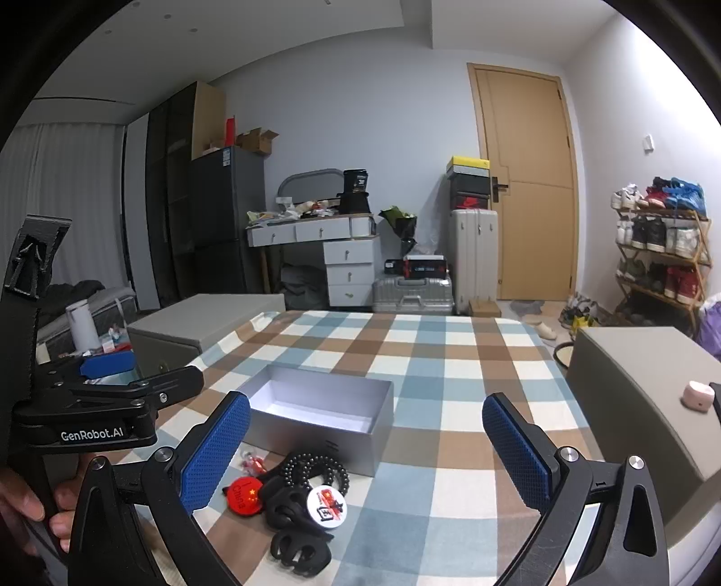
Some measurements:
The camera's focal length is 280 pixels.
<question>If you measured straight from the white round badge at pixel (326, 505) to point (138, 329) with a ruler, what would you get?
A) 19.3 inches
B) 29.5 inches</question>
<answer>B) 29.5 inches</answer>
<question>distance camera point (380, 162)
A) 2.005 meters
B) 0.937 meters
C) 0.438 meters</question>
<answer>A) 2.005 meters</answer>
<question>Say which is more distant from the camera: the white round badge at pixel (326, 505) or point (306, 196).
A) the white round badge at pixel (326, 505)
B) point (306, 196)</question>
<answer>B) point (306, 196)</answer>
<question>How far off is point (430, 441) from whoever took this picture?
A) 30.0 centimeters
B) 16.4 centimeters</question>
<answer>A) 30.0 centimeters</answer>
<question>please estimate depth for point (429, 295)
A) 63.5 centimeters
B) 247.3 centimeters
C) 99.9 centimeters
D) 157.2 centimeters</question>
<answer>D) 157.2 centimeters</answer>
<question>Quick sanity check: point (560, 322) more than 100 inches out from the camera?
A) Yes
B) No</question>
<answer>B) No</answer>
